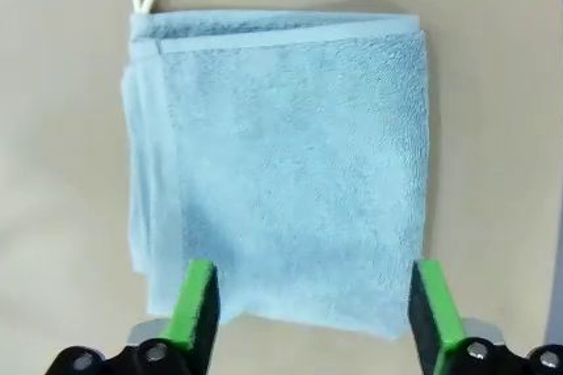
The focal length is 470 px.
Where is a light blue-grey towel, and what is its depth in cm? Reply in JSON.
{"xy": [278, 122], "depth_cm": 25.3}
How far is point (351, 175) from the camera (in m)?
0.25
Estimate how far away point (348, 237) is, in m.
0.25
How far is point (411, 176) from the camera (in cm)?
23.5
